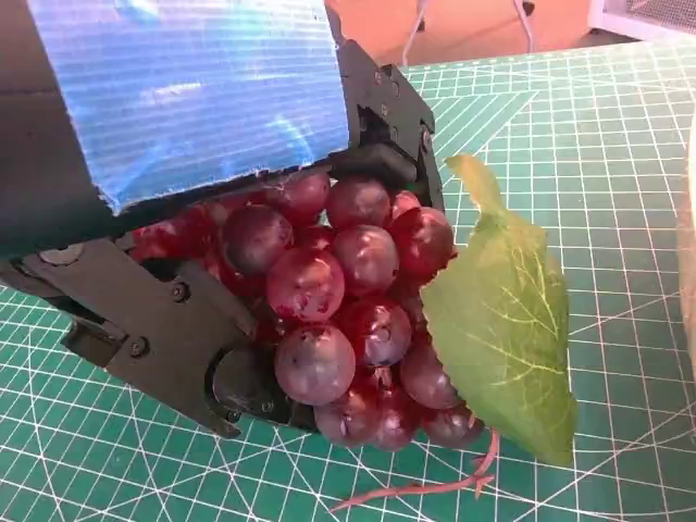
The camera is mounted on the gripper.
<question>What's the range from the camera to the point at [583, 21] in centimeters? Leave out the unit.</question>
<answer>237</answer>
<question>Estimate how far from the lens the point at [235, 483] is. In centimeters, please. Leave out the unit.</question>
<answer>14</answer>
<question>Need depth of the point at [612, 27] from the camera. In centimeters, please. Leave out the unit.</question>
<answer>222</answer>
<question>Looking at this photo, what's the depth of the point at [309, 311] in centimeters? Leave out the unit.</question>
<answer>10</answer>
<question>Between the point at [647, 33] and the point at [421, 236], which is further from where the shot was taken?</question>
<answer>point at [647, 33]</answer>
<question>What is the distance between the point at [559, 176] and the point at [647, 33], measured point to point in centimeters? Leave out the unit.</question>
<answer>257</answer>
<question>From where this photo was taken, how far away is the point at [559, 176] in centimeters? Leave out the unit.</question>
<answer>19</answer>
